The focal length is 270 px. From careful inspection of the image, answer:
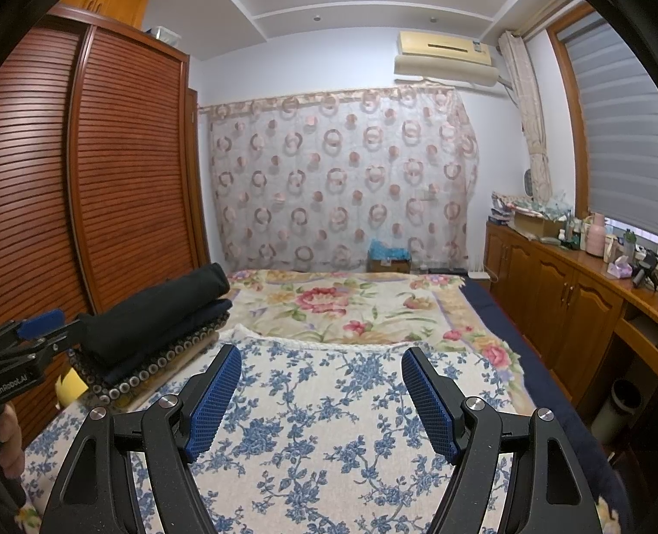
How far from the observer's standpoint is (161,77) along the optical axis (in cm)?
84.5

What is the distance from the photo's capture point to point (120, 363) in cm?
26.5

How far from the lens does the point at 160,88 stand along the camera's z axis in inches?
33.98

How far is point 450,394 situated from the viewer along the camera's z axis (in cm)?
7.8

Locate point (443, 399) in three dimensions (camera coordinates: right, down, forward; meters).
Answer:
(0.039, 0.044, 0.076)

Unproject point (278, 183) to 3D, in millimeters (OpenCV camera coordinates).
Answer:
(-404, -680, 2069)

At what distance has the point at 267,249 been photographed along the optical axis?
7.368ft

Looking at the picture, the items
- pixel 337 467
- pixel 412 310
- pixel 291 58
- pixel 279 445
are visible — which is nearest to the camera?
pixel 337 467

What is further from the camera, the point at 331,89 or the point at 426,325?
the point at 331,89

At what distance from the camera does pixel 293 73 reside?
177.4 centimetres

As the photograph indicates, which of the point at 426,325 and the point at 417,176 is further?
the point at 417,176

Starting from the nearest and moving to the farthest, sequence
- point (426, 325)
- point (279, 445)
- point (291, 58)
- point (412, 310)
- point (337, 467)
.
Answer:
point (337, 467)
point (279, 445)
point (426, 325)
point (412, 310)
point (291, 58)

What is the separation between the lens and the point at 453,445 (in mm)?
60

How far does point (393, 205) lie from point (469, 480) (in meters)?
2.111

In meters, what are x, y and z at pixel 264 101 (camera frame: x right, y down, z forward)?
(-0.525, -1.382, 1.863)

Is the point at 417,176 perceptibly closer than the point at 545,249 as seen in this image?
No

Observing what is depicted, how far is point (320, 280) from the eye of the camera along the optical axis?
1.489 m

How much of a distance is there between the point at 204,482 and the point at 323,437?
151mm

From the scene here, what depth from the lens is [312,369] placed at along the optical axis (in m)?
0.394

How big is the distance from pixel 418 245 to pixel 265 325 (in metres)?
1.476

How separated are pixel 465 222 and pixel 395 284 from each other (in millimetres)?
1042

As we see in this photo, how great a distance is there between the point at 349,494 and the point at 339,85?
2306 millimetres

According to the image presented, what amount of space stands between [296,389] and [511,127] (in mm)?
2498
